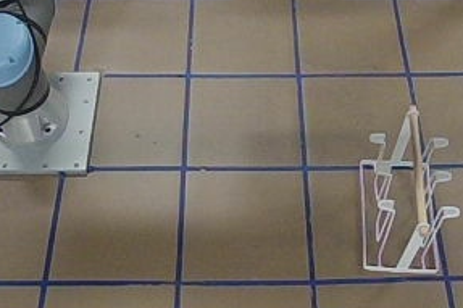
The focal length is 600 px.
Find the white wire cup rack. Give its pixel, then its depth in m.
(400, 220), 1.118 m
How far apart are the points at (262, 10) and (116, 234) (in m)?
0.65
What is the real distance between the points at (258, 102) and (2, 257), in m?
0.59
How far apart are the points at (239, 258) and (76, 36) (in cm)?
66.3
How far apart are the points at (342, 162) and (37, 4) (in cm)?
65.2
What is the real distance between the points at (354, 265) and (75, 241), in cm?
51.6
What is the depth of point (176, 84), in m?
1.28
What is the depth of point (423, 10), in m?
1.39
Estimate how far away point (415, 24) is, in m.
1.37
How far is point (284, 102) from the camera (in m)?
1.26
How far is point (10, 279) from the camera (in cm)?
106.5
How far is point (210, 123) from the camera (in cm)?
123.5
